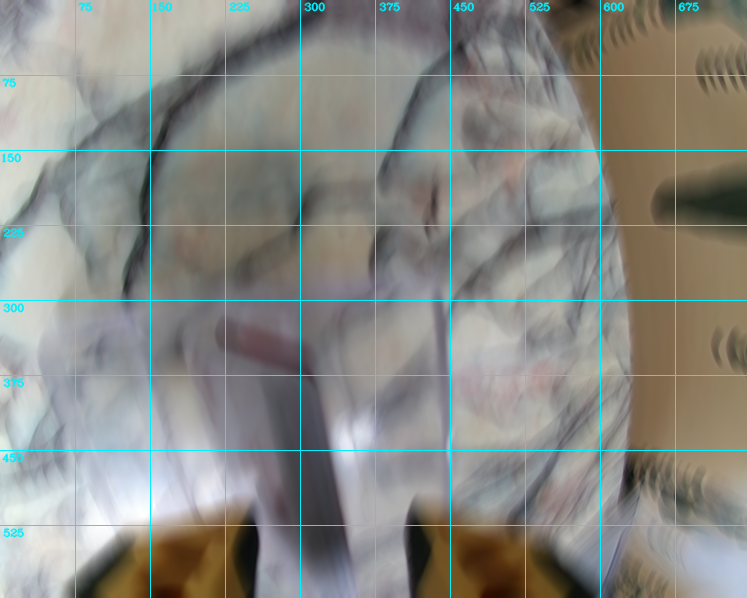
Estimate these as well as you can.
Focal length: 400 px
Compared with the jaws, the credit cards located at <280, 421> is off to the left.
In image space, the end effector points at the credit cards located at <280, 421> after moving up.
